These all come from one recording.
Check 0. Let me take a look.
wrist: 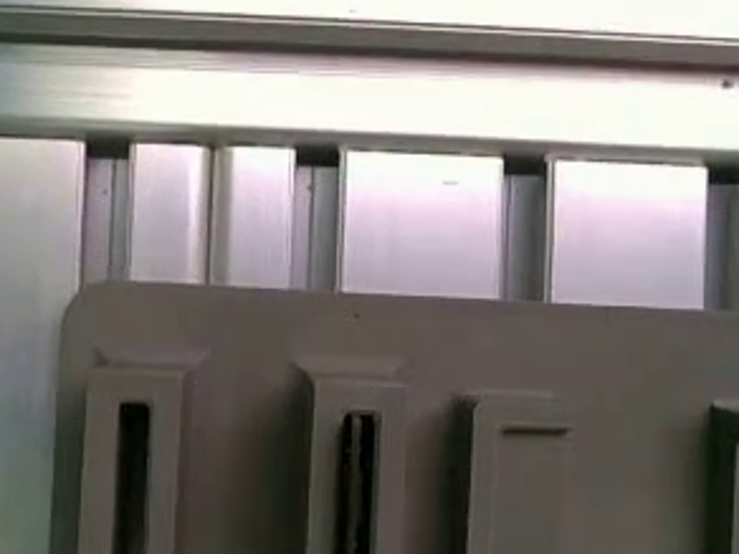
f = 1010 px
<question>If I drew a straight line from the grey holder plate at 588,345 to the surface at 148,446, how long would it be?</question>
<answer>Measured in 3D, the distance from the grey holder plate at 588,345 to the surface at 148,446 is 0.08 m.</answer>
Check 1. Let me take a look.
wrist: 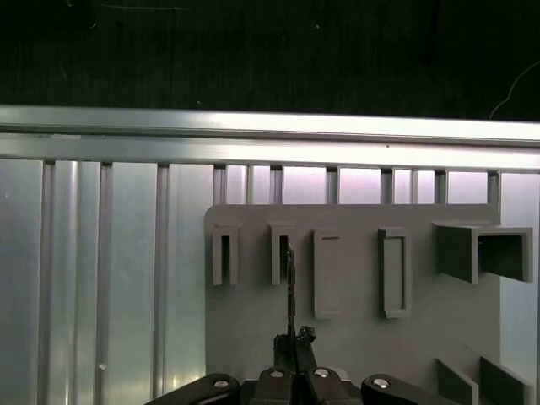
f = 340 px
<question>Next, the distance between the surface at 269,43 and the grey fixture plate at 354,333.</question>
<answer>The distance separating the surface at 269,43 and the grey fixture plate at 354,333 is roughly 1.00 m.</answer>
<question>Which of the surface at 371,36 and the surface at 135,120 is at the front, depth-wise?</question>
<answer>In the comparison between the surface at 371,36 and the surface at 135,120, the closer to the camera is the surface at 135,120.</answer>
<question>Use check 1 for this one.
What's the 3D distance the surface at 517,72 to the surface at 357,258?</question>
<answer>Measured in 3D, the distance from the surface at 517,72 to the surface at 357,258 is 1.22 m.</answer>
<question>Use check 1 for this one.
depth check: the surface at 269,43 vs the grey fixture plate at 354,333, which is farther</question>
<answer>Between the grey fixture plate at 354,333 and the surface at 269,43, the one that lies farther from the camera is the surface at 269,43.</answer>
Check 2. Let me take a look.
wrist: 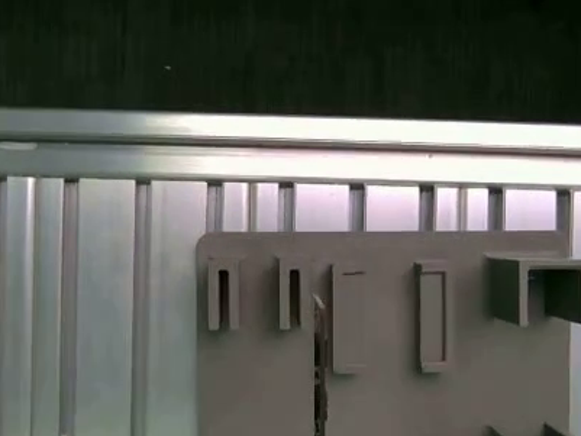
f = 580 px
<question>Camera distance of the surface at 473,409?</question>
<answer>The camera sees the surface at 473,409 at a depth of 0.31 m.</answer>
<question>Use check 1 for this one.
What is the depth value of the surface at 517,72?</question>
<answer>The camera depth at the surface at 517,72 is 1.07 m.</answer>
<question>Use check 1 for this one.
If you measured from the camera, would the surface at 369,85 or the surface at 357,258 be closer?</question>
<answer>Between the surface at 369,85 and the surface at 357,258, the lens is nearest to the surface at 357,258.</answer>
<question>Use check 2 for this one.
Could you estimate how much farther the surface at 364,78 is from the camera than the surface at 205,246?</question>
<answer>Along the depth axis, the surface at 364,78 lies beyond the surface at 205,246 by 0.83 m.</answer>
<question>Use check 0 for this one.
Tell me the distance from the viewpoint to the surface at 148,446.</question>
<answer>The range from the camera to the surface at 148,446 is 0.16 m.</answer>
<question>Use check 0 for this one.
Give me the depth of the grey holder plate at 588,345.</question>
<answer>Seen from the camera, the grey holder plate at 588,345 lies at a depth of 0.19 m.</answer>
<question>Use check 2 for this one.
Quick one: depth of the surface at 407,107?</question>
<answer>From the lens, the surface at 407,107 is about 1.14 m away.</answer>
